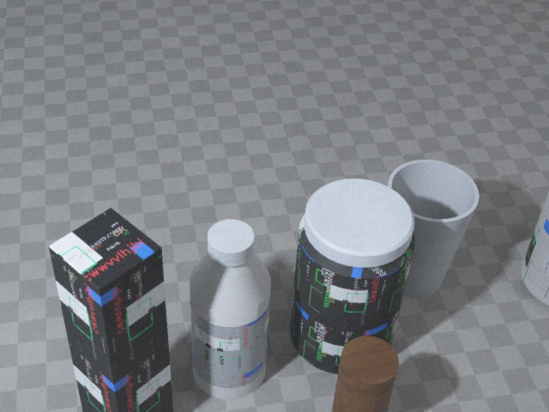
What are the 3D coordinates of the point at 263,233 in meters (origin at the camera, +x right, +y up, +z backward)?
(-0.009, -0.024, -0.749)

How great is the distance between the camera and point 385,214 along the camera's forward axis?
1.894 ft

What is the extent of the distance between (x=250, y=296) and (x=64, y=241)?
136 mm

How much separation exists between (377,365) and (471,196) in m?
0.173

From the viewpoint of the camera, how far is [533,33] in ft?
3.292

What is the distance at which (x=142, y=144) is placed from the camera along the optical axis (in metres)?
0.828

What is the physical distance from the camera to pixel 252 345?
0.589m

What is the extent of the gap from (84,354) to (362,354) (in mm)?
180

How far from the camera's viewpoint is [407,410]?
2.054ft

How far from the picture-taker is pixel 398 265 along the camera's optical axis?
0.569 metres

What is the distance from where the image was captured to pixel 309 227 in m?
0.568

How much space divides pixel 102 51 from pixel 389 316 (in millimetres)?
496

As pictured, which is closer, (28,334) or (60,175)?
(28,334)

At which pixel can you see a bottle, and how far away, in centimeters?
[229,313], 55.5 centimeters

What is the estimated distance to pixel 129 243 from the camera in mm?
476

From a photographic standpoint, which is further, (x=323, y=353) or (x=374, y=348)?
(x=323, y=353)

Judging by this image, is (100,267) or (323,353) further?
(323,353)

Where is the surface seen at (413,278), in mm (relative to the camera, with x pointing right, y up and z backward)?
(112, -58, -683)
